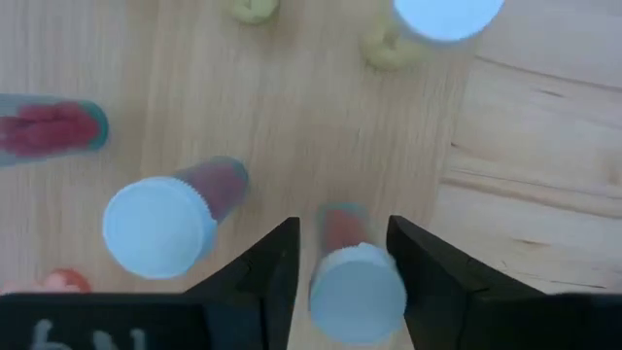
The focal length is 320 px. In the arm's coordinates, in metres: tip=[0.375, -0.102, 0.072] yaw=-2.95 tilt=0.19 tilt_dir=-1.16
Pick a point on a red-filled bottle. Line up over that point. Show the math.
Red-filled bottle: pixel (355, 286)
Going straight down, the gripper lands at: (344, 229)
Offset right in the picture ≈ 0.001 m
Offset up in the picture ≈ -0.003 m
Picture right, in the arm's axes = (cos(yaw), sin(yaw)) = (cos(-2.95), sin(-2.95)) = (-0.982, -0.190)
Picture up, in the arm's axes = (-sin(yaw), cos(yaw)) = (0.190, -0.982)
Move = offset right × picture right + offset up × picture up = 0.001 × (-0.982, -0.190) + (-0.003) × (0.190, -0.982) = (-0.002, 0.003) m
Goal = tip + move = (0.375, -0.102) + (-0.002, 0.003) = (0.373, -0.099) m
Distance to move = √((-0.002)² + 0.003²) = 0.004 m
Already lined up (within 0.02 m)? 0.004 < 0.02, so yes
